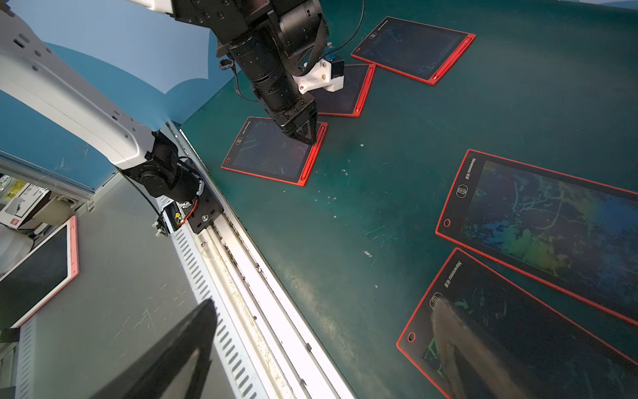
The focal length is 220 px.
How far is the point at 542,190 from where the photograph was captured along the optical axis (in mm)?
304

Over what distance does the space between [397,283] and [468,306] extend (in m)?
0.084

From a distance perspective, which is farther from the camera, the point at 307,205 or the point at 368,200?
the point at 307,205

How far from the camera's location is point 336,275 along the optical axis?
33.9 cm

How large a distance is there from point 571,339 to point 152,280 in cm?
63.1

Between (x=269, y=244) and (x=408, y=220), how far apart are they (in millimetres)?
237

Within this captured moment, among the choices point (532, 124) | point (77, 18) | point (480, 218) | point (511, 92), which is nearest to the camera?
point (480, 218)

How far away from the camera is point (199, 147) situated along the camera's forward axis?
583 mm

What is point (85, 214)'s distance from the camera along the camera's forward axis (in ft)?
1.982

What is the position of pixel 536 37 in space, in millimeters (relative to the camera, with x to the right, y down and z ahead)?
(403, -257, 412)

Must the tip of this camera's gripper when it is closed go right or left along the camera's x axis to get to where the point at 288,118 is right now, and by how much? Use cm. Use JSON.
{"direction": "left", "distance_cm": 4.9}

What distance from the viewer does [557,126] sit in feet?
1.096

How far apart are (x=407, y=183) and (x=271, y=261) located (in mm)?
259

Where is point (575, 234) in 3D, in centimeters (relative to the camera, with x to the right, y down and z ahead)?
(31.4, 5.6, 27.4)

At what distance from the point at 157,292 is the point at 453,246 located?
52.0 centimetres

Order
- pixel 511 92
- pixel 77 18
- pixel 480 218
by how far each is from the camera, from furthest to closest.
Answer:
pixel 77 18, pixel 511 92, pixel 480 218

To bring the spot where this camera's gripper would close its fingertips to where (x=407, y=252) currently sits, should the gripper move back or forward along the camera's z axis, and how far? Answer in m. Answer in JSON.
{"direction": "forward", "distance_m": 0.228}

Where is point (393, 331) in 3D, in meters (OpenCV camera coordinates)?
(0.096, 0.174, 0.288)

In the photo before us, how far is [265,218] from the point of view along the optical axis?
1.389ft

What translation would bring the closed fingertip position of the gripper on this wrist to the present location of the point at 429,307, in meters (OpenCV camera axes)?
(0.141, 0.094, 0.191)

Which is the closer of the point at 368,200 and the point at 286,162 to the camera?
the point at 368,200

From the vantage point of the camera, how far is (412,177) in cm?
36.9

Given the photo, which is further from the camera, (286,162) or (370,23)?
(370,23)

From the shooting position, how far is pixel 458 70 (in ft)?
1.425

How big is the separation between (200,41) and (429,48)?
1.869 ft

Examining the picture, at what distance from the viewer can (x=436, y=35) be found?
0.491 metres

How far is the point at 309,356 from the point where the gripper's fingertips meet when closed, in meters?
0.267
